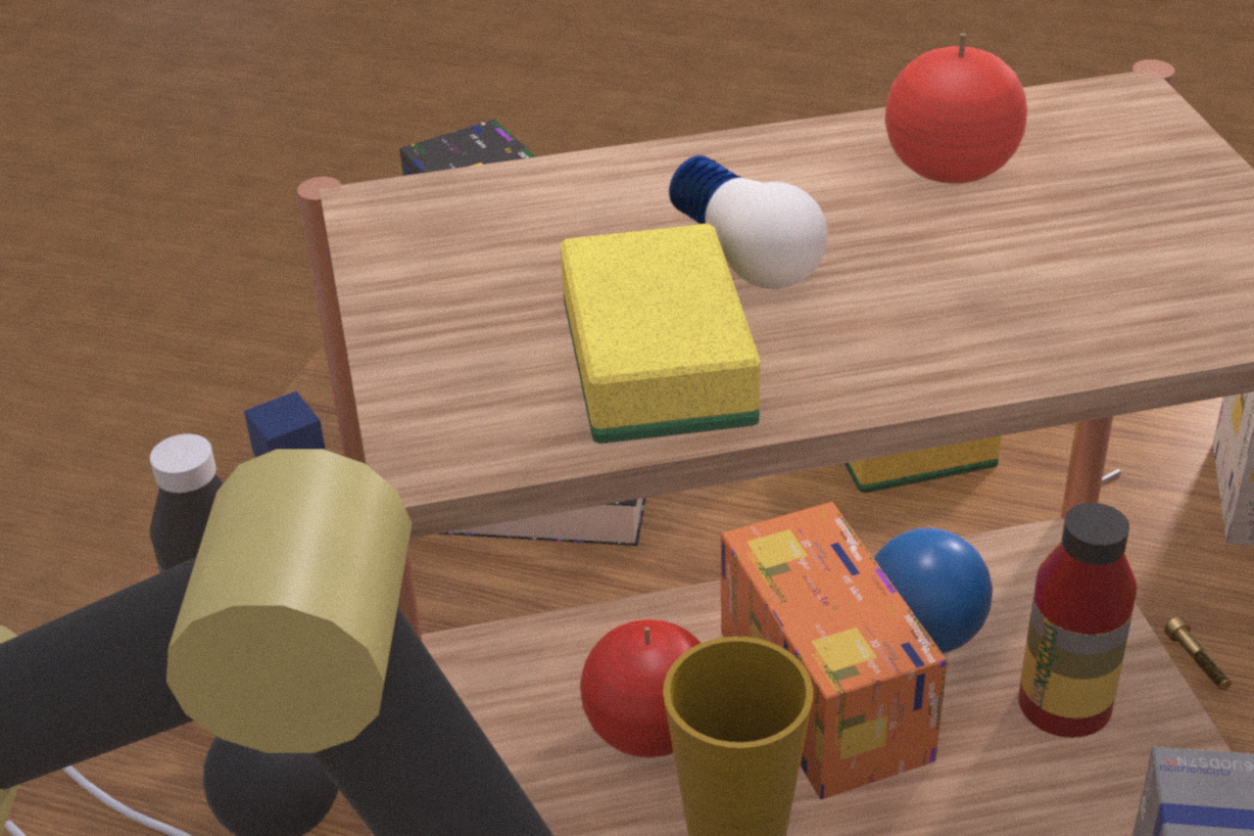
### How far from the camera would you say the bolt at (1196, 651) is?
37.1 inches.

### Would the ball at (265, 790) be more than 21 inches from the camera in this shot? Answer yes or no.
Yes.

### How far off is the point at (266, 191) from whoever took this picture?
115.5 inches.

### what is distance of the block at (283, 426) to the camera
42.4 inches.

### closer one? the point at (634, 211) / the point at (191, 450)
The point at (634, 211).

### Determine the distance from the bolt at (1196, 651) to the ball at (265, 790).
19.3 inches.

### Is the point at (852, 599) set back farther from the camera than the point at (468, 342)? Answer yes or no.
Yes.

